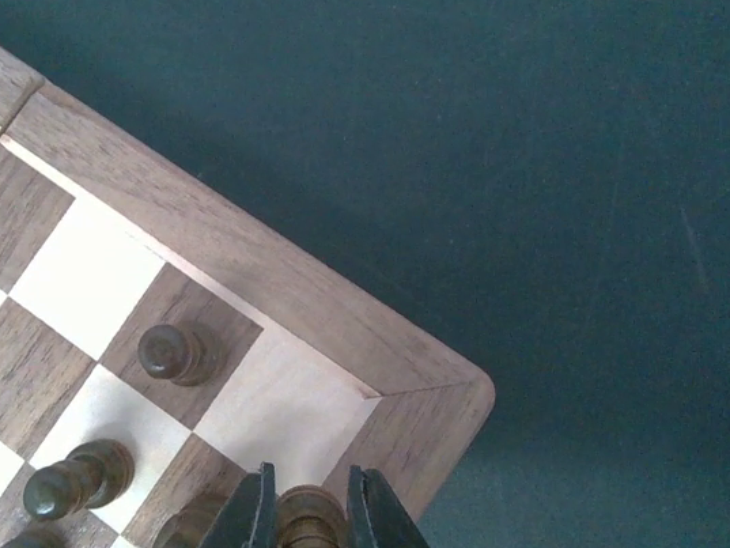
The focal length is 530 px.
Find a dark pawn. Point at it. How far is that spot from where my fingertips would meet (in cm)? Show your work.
Where the fingertips would meet: pixel (310, 500), depth: about 9.6 cm
Dark pawn: pixel (97, 473), depth: about 11.6 cm
Ahead = object depth - fingertip depth = 11.6 - 9.6 = 2.0 cm
Right of the fingertips: about -4.6 cm
Down from the fingertips: about 0.1 cm
Total distance = sqrt(ahead^2 + right^2 + down^2) = sqrt(2.0^2 + (-4.6)^2 + 0.1^2) = 5.0 cm
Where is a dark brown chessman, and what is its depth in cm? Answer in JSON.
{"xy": [181, 354], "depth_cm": 10.5}
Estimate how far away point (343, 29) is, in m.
0.162
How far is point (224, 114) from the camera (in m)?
0.162
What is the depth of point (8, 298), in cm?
13.6
